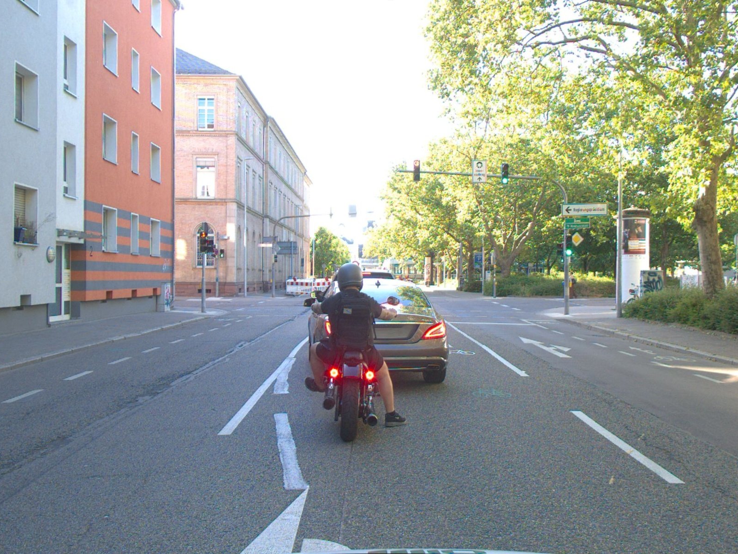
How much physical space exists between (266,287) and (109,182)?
37.0 m

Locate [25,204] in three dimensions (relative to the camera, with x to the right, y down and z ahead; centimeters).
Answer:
(-857, -172, 1882)

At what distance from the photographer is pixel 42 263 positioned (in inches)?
751

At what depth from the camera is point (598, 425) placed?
776 centimetres

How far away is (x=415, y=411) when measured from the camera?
27.7 ft

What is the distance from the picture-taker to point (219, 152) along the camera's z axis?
48.4m

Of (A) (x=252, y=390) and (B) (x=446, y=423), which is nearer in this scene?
(B) (x=446, y=423)

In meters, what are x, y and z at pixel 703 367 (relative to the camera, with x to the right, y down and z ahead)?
(5.93, 1.54, 13.08)

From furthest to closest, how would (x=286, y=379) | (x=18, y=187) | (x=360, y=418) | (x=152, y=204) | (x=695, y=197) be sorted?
(x=152, y=204) > (x=695, y=197) > (x=18, y=187) > (x=286, y=379) > (x=360, y=418)

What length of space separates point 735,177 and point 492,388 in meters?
15.4

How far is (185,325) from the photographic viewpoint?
23.9m

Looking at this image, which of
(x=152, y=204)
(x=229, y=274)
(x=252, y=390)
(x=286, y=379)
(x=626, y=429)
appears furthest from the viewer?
(x=229, y=274)

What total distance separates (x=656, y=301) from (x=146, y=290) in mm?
17939

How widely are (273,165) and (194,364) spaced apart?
2074 inches

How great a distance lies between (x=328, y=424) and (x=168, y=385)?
4273mm

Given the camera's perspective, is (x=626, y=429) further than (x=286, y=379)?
No

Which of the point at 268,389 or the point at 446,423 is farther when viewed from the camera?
the point at 268,389

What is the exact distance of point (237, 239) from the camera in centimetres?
4902

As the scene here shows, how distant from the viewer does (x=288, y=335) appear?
19.0 metres

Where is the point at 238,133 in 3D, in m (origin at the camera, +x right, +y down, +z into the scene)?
(-8.71, -9.17, 50.01)

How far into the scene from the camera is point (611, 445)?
22.4 ft

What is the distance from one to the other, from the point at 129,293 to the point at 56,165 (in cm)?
694

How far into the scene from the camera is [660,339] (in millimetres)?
18208
